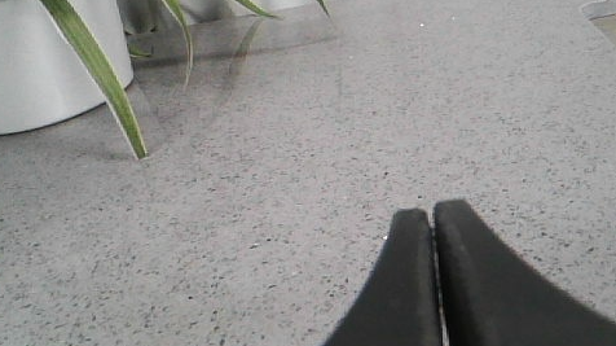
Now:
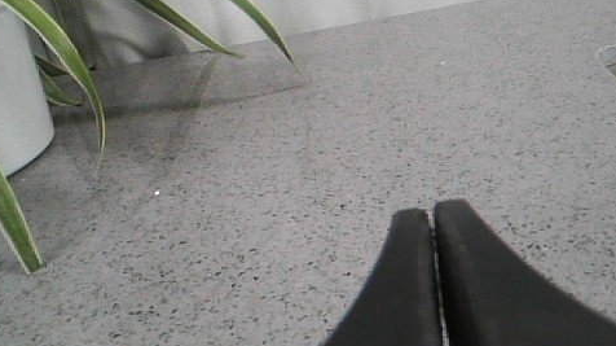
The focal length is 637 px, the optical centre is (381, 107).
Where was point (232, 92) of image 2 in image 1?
[277, 44]
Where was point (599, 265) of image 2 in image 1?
[563, 137]
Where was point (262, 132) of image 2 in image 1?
[305, 70]
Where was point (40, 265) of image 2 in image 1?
[145, 154]
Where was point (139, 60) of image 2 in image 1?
[193, 23]
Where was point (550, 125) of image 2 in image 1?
[537, 56]
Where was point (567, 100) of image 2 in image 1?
[552, 40]
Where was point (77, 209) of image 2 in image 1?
[164, 122]
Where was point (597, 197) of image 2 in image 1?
[567, 99]
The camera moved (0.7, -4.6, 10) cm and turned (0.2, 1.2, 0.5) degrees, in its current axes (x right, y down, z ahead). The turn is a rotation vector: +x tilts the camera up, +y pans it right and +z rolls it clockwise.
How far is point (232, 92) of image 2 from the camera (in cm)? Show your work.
Match in image 1: (277, 44)
Lens distortion: small
Without the rotation = (277, 44) rotated by (-0.2, -1.2, -0.5) degrees = (263, 47)
Parallax in y = 47 − 92 = -45 px
Pixels from centre = 47 − 107 = -60 px
Depth = (focal length × move down − pixels from centre × move ahead) / parallax = (637 × (-4.6) − (-60) × 10) / (-45) = (-2930.2 − (-600)) / (-45) = -2330.2 / (-45) = 51.8 cm
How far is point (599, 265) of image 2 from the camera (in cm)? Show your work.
Match in image 1: (563, 137)
Lens distortion: small
Without the rotation = (563, 137) rotated by (-0.2, -1.2, -0.5) degrees = (549, 138)
Parallax in y = 138 − 265 = -127 px
Pixels from centre = 138 − 107 = 31 px
Depth = (focal length × move down − pixels from centre × move ahead) / parallax = (637 × (-4.6) − 31 × 10) / (-127) = (-2930.2 − 310) / (-127) = -3240.2 / (-127) = 25.5 cm
